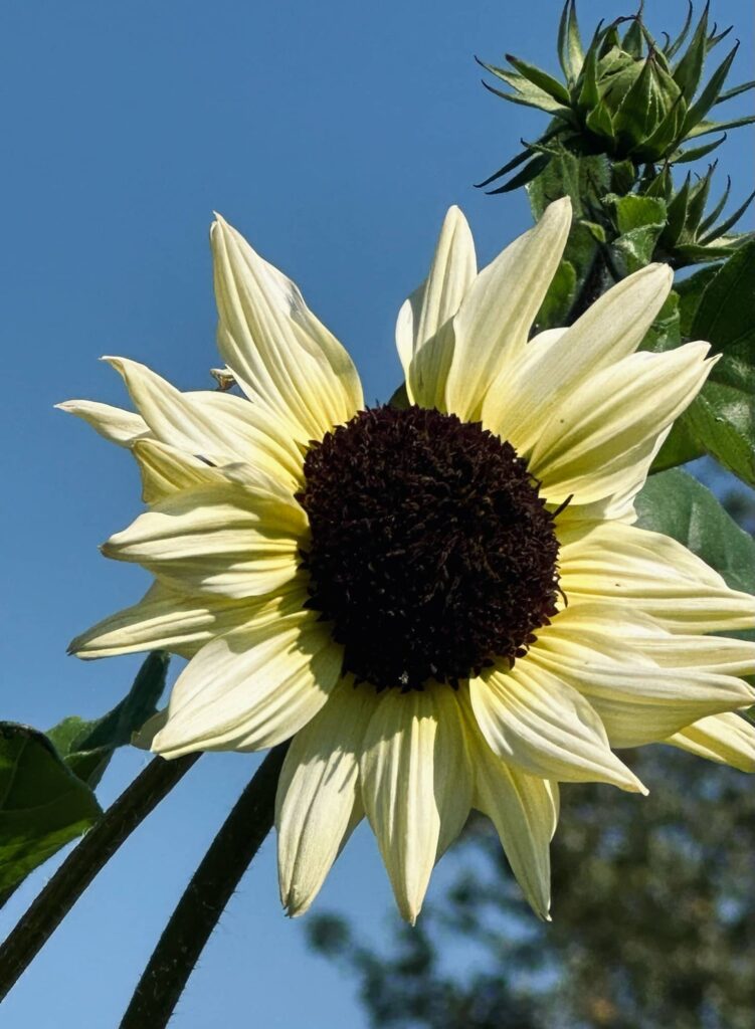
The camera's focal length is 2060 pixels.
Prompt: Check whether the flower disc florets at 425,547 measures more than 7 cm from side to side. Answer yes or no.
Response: no

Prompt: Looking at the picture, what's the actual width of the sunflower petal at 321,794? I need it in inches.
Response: 0.6 in

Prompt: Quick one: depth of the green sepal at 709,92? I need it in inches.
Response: 16.8 in

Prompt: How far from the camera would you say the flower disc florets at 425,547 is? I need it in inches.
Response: 14.4 in

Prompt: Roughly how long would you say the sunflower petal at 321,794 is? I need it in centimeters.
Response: 4.0 cm

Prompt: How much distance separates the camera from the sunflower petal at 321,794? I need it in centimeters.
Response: 34.8 cm

